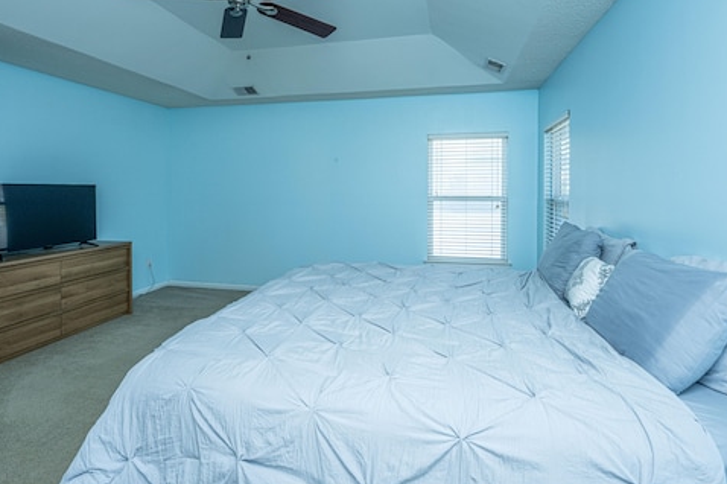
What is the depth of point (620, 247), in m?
2.06
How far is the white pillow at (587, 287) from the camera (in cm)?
191.8
